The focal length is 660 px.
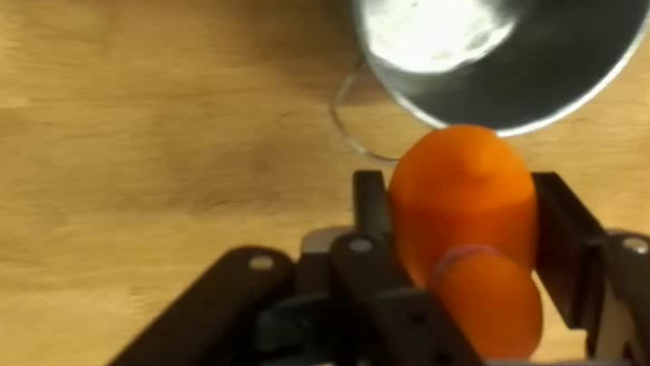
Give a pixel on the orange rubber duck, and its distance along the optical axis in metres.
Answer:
(464,201), 0.145 metres

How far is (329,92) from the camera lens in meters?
0.269

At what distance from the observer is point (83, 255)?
280 mm

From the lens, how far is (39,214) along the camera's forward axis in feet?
0.884

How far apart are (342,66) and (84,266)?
0.447 feet

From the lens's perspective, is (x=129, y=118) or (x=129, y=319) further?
(x=129, y=319)

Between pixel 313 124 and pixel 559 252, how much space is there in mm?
145

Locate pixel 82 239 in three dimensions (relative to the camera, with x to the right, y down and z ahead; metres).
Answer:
(-0.100, 0.023, 0.277)

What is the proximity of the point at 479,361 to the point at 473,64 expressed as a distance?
0.182 m

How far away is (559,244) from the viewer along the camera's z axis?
14.6cm

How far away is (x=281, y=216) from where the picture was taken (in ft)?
0.946

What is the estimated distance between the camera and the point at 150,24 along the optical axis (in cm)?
24.7

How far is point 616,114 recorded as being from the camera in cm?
30.0

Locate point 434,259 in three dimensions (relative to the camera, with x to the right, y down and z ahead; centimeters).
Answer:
(2.4, 1.7, 14.5)

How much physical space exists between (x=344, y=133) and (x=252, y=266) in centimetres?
16.2

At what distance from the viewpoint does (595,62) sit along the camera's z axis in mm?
212

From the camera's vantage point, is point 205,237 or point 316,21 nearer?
point 316,21

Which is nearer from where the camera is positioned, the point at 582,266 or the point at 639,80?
the point at 582,266
